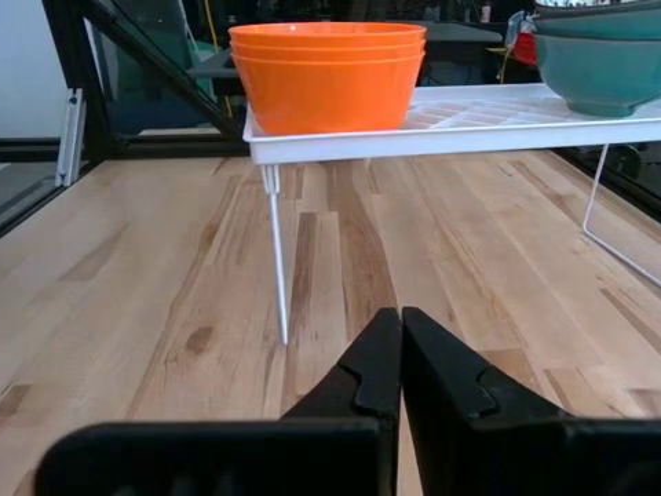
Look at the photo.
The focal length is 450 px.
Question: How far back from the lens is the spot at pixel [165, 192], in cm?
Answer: 60.6

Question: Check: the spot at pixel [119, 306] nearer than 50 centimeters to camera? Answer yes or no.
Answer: Yes.

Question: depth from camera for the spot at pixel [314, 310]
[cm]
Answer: 36.7

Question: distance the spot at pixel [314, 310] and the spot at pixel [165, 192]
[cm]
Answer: 33.8

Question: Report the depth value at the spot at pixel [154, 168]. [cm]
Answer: 69.2

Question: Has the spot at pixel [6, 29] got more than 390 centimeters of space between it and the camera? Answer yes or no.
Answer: No.

